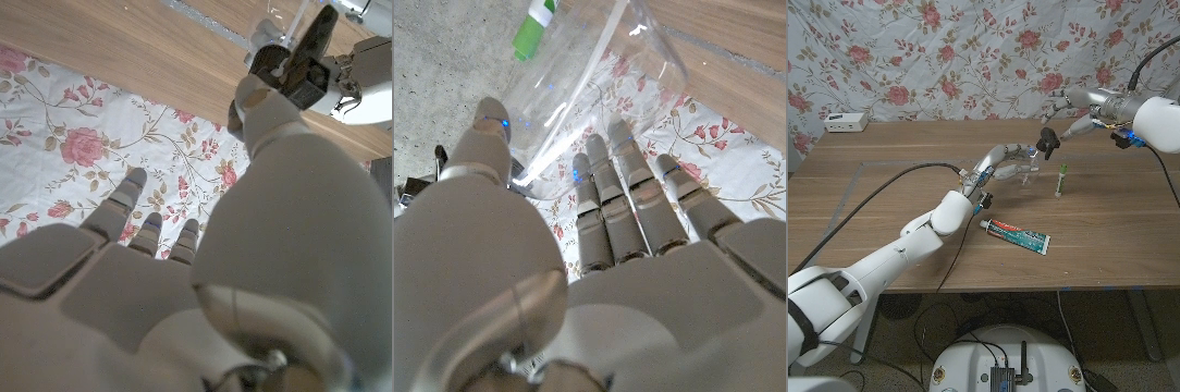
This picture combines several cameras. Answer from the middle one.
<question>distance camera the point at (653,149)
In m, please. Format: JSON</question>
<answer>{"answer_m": 0.611}</answer>
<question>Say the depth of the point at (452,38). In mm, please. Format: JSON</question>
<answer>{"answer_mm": 643}</answer>
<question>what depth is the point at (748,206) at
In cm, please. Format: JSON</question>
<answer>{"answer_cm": 46.4}</answer>
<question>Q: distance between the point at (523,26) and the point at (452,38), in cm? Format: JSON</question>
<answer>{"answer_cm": 62.0}</answer>
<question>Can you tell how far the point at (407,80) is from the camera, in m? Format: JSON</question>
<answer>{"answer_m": 0.643}</answer>
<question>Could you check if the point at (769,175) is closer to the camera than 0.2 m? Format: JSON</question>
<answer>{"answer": false}</answer>
